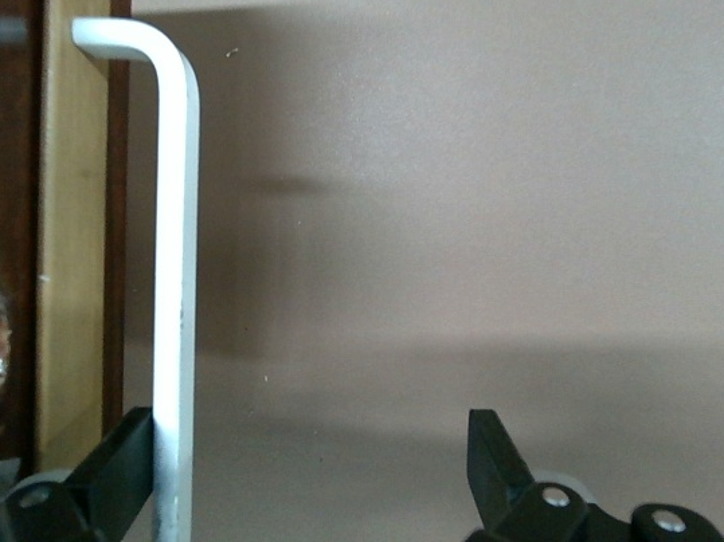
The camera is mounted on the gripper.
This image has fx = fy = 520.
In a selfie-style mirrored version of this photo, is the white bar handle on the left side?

No

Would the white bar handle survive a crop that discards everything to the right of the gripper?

Yes

